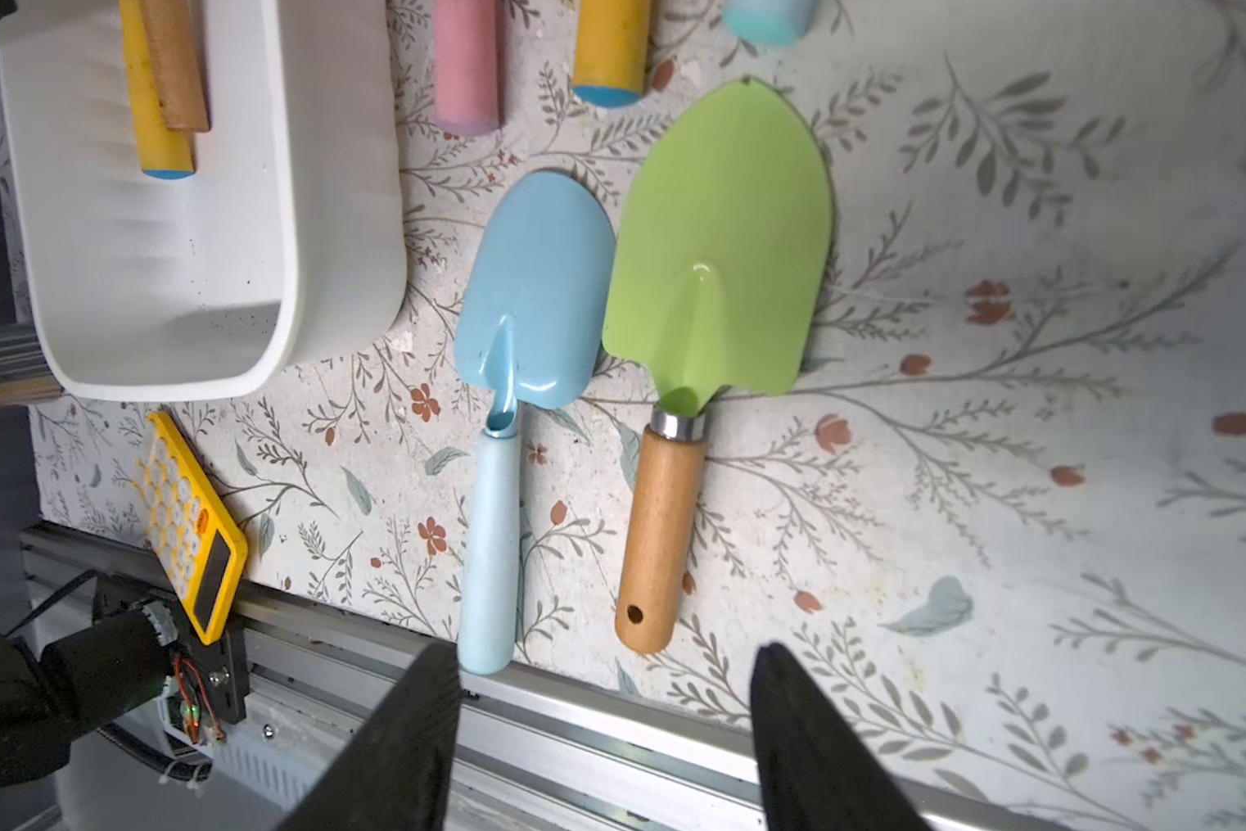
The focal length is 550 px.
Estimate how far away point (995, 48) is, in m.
0.155
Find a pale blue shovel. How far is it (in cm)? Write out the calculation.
Pixel: (528, 337)
Edge pixels: (461, 603), (568, 177)
Size in pixels = sqrt((568 - 461)^2 + (603 - 177)^2) = 439 px
True size: about 17.4 cm
Depth = focal length * true size / size in pixels = 550 * 17.4 / 439 = 21.8 cm
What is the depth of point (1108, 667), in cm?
15.6
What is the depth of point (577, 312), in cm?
21.3
